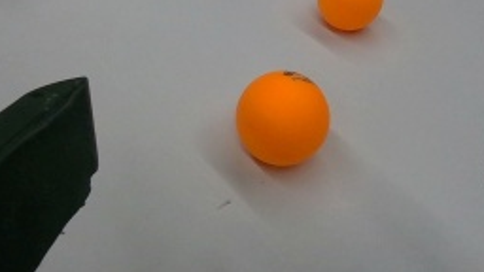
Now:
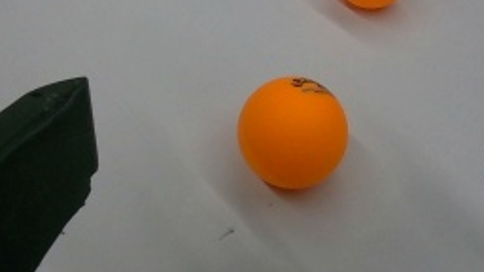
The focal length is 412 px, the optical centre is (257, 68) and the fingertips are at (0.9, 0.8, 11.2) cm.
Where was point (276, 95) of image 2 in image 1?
[271, 83]
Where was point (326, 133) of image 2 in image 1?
[312, 115]
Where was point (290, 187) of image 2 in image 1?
[280, 165]
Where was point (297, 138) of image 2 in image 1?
[288, 117]
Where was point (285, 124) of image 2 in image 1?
[278, 105]
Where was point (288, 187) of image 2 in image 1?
[278, 165]
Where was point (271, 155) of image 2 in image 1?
[265, 135]
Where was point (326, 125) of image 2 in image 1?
[312, 108]
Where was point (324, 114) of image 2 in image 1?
[311, 98]
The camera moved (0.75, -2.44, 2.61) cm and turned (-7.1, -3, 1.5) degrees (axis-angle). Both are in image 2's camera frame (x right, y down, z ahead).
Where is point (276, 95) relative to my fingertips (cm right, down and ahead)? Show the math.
Match in image 1: (271, 83)
Lens distortion: small
Without the rotation = (271, 83) rotated by (7.1, 3, -1.5) degrees = (292, 31)
Parallax in y = 31 - 95 = -64 px
Pixels from centre = 31 - 68 = -37 px
Depth = (focal length * move down - pixels from centre * move ahead) / parallax = (412 * (-2.44) - (-37) * 2.61) / (-64) = (-1005.28 - (-96.57)) / (-64) = -908.71 / (-64) = 14.2 cm
Right of the camera = (x - centre x) * depth / focal length = (276 - 257) * 14.2 / 412 = 0.7 cm
Down from the camera = (y - centre y) * depth / focal length = (95 - 68) * 14.2 / 412 = 0.9 cm
From the fingertips = (right, down, depth) - fingertips = (0.7, 0.9, 14.2) - (0.9, 0.8, 11.2) = (-0.2, 0.1, 3.0) cm
Would closing now pinch that exact spot? no
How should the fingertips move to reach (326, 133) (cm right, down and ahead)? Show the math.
Match in image 1: (312, 115)
Lens distortion: small
Without the rotation = (312, 115) rotated by (7.1, 3, -1.5) degrees = (334, 62)
Parallax in y = 62 - 133 = -71 px
Pixels from centre = 62 - 68 = -6 px
Depth = (focal length * move down - pixels from centre * move ahead) / parallax = (412 * (-2.44) - (-6) * 2.61) / (-71) = (-1005.28 - (-15.66)) / (-71) = -989.62 / (-71) = 13.9 cm
Right of the camera = (x - centre x) * depth / focal length = (326 - 257) * 13.9 / 412 = 2.3 cm
Down from the camera = (y - centre y) * depth / focal length = (133 - 68) * 13.9 / 412 = 2.2 cm
From the fingertips = (right, down, depth) - fingertips = (2.3, 2.2, 13.9) - (0.9, 0.8, 11.2) = (1.4, 1.4, 2.7) cm
Would closing now pinch that exact spot? no
